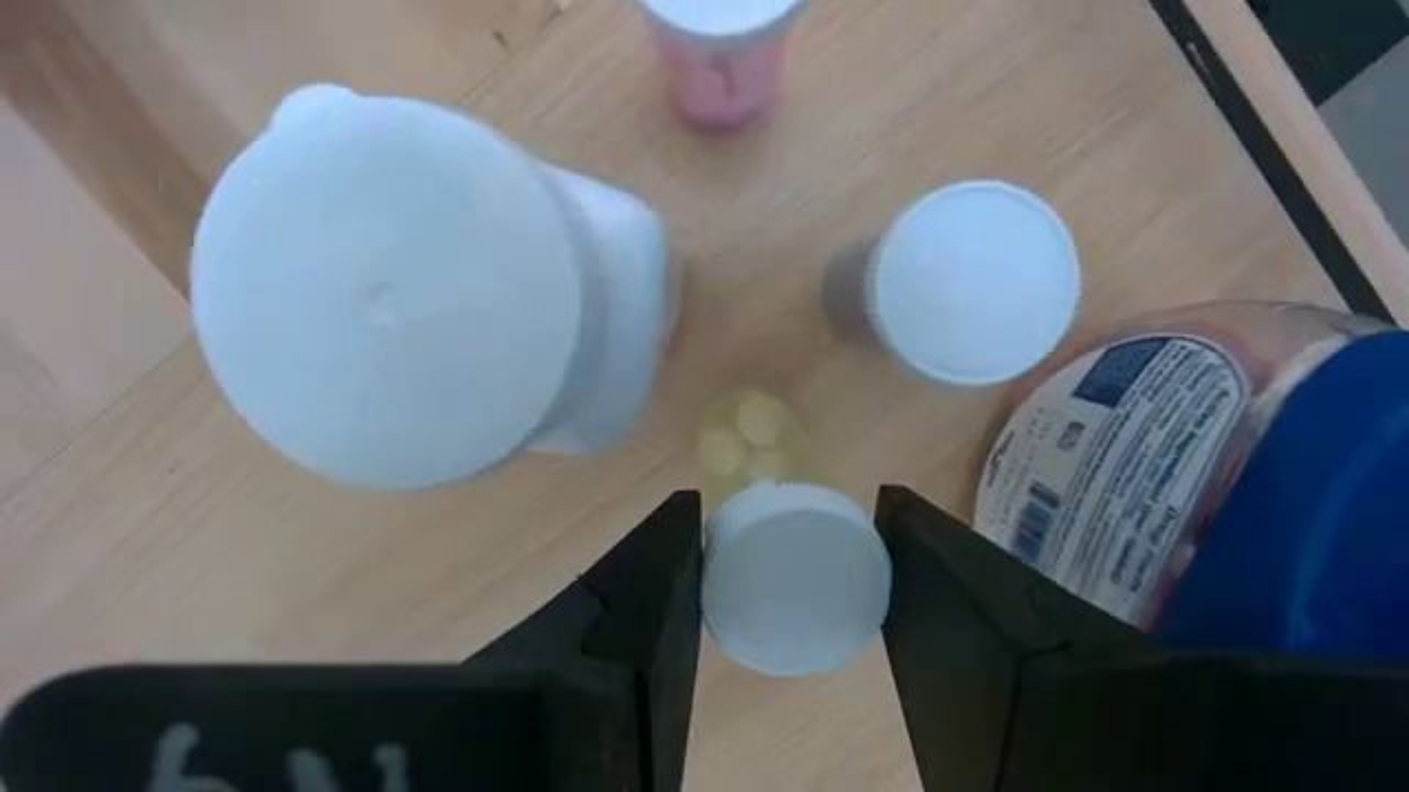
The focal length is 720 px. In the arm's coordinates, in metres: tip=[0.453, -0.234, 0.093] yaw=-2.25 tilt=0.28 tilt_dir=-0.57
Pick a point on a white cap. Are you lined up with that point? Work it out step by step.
White cap: at (795, 597)
Spot straight below the gripper: (783, 522)
Error right in the picture ≈ 0.001 m
Error up in the picture ≈ -0.006 m
Picture right, in the arm's axes = (cos(yaw), sin(yaw)) = (cos(-2.25), sin(-2.25)) = (-0.628, -0.778)
Picture up, in the arm's axes = (-sin(yaw), cos(yaw)) = (0.778, -0.628)
Move = error right × picture right + error up × picture up = 0.001 × (-0.628, -0.778) + (-0.006) × (0.778, -0.628) = (-0.005, 0.003) m
New position = tip + move = (0.453, -0.234) + (-0.005, 0.003) = (0.448, -0.231) m
Length of the move = √((-0.005)² + 0.003²) = 0.006 m
Lined up (within 0.02 m)? 0.006 < 0.02, so yes
